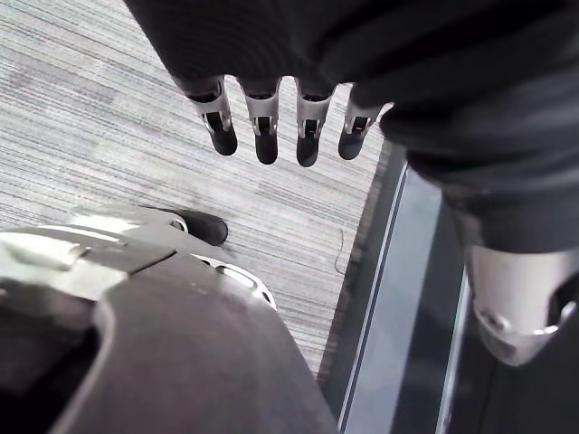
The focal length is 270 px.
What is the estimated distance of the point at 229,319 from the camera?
0.11m

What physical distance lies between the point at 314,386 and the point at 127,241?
6.06 inches

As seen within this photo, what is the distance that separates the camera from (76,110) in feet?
1.69

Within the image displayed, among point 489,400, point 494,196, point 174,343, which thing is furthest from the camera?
point 489,400

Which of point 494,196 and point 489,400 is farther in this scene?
point 489,400

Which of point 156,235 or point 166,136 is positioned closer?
point 156,235

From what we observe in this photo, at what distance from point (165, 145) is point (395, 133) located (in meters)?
0.58

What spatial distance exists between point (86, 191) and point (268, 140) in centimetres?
52.1

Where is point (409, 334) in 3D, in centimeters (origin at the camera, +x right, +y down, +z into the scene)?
(21.4, 21.1, 52.7)

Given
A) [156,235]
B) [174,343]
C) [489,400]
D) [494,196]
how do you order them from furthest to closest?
1. [489,400]
2. [156,235]
3. [174,343]
4. [494,196]

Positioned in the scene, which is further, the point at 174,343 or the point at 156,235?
the point at 156,235

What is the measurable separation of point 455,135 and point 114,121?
0.64 meters

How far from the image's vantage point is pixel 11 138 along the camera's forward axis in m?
0.49

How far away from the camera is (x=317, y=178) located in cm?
64.4

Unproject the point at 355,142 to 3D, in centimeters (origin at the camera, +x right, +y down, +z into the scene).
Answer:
(3.3, -4.7, 15.6)

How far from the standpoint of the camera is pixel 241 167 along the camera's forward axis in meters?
0.60

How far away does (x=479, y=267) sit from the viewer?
0.08 metres

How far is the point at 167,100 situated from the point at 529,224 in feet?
2.10

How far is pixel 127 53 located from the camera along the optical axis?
1.773ft

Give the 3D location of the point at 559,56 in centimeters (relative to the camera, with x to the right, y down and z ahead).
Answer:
(4.1, -2.6, 4.2)

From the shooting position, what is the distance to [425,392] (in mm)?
528

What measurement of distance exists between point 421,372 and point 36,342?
60.1 cm

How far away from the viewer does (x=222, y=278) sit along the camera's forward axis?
0.17 m
